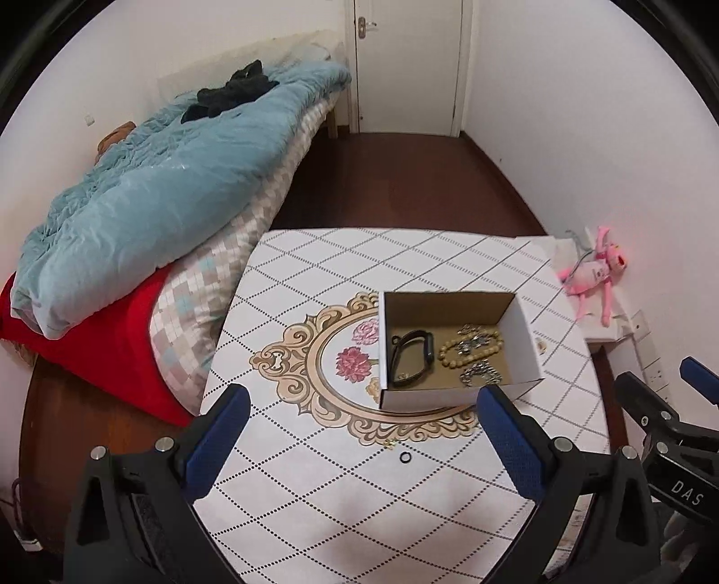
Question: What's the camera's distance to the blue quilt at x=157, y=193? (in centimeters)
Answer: 34.1

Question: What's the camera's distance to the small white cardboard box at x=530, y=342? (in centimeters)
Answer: 27.0

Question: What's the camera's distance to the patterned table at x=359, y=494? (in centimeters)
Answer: 24.2

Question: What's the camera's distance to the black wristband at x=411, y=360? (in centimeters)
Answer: 33.5

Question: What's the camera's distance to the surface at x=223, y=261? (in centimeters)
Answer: 44.3

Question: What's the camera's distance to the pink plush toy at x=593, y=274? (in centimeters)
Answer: 64.0

